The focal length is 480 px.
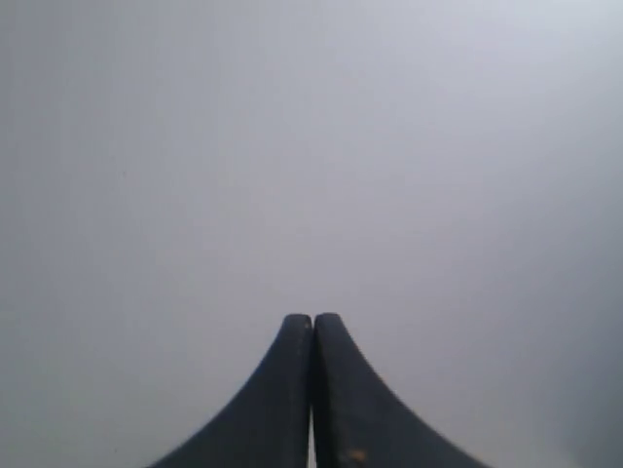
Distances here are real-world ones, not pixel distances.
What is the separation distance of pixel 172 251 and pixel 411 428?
47.4 cm

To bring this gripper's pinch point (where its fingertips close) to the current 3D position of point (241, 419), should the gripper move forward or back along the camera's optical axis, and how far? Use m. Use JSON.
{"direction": "back", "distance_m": 0.047}

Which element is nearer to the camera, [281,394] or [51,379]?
[281,394]

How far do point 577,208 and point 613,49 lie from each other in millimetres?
161

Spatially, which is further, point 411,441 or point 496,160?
point 496,160

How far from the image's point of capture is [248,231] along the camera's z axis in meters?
0.512

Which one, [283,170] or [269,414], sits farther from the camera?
[283,170]

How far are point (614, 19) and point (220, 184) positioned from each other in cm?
42.2

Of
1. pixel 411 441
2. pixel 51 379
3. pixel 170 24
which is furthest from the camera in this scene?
pixel 51 379

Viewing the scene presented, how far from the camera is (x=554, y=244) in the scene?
20.56 inches

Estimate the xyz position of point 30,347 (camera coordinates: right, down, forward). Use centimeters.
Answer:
(-31.0, 14.6, 53.7)

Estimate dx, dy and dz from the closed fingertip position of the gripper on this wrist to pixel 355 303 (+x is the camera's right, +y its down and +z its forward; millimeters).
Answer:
(51, 65, 412)

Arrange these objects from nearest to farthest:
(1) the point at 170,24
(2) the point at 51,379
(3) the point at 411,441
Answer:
(3) the point at 411,441 → (1) the point at 170,24 → (2) the point at 51,379

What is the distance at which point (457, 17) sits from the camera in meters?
0.467

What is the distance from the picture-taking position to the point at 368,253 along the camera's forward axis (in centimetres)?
52.0

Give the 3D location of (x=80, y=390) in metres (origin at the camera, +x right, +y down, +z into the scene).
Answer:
(-0.261, 0.198, 0.551)

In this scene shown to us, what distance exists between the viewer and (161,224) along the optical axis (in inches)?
20.06

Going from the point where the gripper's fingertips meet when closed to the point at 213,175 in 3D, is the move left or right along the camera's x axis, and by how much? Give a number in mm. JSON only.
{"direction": "left", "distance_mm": 100}

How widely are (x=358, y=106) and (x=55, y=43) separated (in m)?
0.301

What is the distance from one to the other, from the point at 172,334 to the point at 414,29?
0.409 meters

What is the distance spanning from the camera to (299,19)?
0.465 metres

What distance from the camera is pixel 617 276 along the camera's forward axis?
0.533 meters

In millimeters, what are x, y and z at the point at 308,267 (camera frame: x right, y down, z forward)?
(-2, 56, 522)

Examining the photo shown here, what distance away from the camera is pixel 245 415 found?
74 mm

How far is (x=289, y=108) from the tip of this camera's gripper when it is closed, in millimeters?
390

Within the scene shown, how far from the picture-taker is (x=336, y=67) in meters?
0.475

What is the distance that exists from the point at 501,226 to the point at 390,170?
136 millimetres
